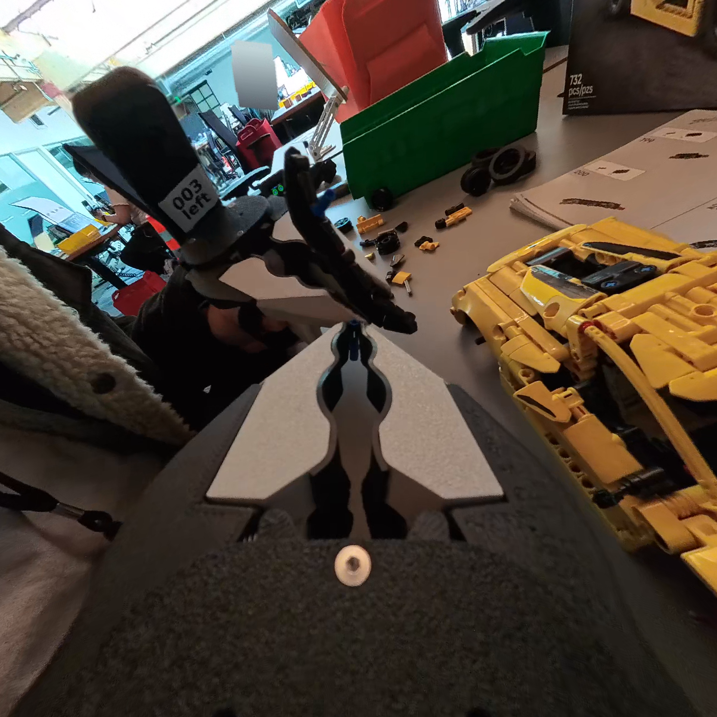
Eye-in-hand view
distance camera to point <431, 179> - 47.8 centimeters
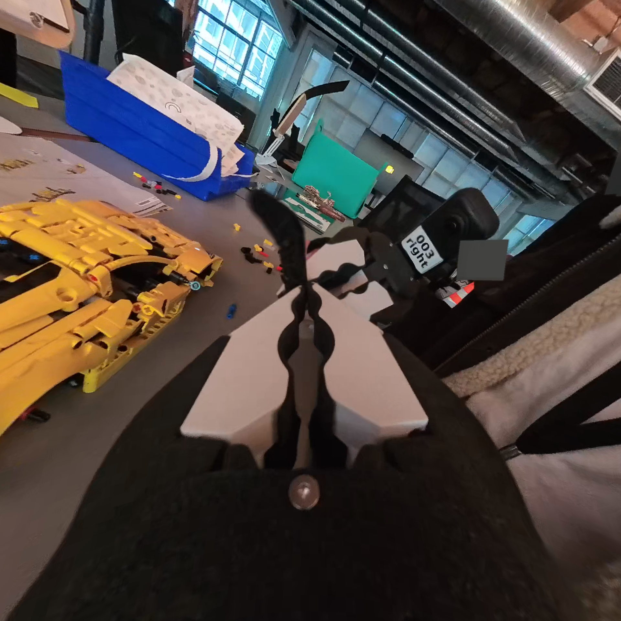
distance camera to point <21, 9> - 27.8 centimeters
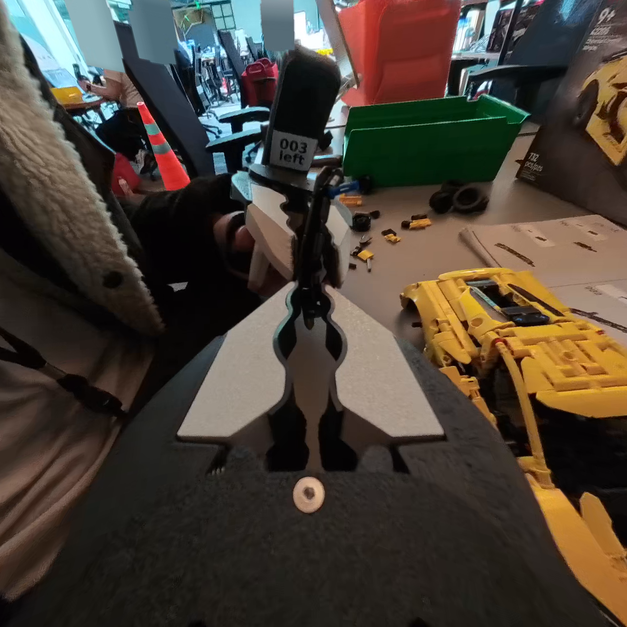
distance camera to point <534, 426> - 14.2 centimeters
